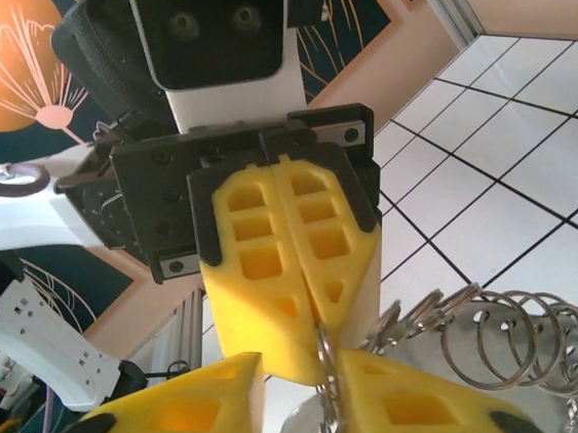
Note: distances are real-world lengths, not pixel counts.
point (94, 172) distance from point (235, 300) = 0.205 metres.
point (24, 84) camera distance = 0.651 metres.
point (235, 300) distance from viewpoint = 0.100 metres.
